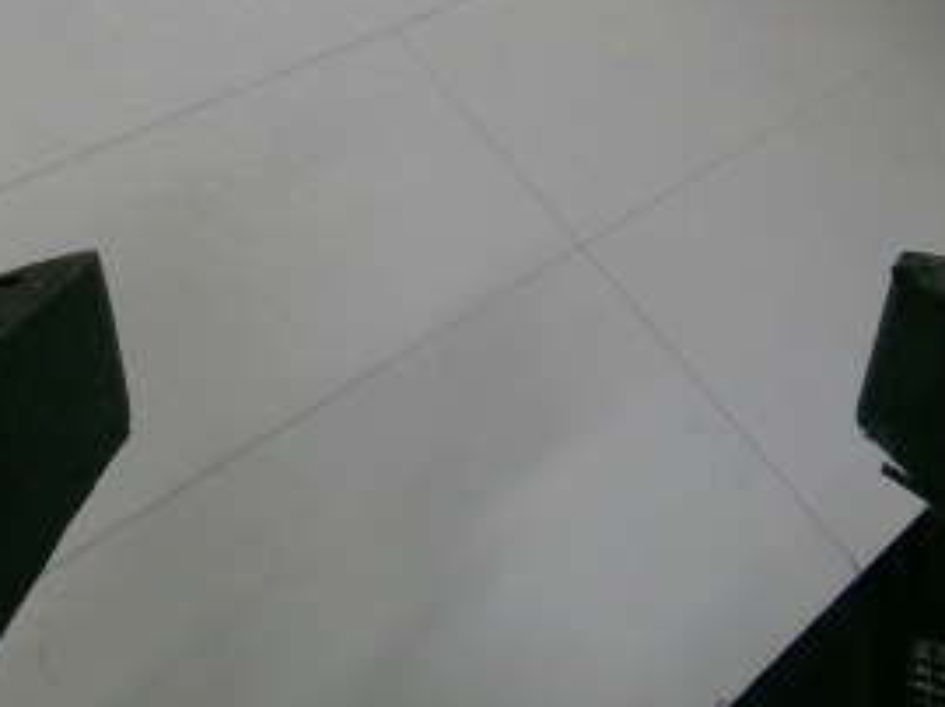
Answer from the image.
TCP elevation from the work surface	0.08 m
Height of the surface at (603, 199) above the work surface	0.00 m
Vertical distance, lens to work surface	0.17 m
